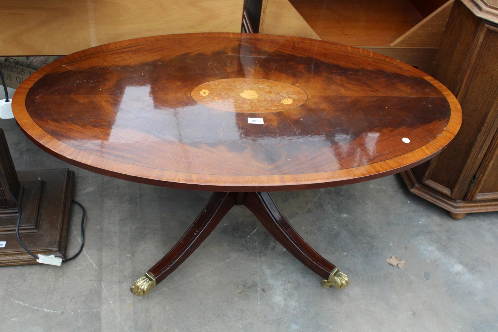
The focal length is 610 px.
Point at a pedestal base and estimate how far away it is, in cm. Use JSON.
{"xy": [266, 220], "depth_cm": 182.5}
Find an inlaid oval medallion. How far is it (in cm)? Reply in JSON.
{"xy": [249, 95], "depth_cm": 165.9}
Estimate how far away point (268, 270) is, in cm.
189.2
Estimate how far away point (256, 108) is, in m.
1.60
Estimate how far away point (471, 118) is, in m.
1.99
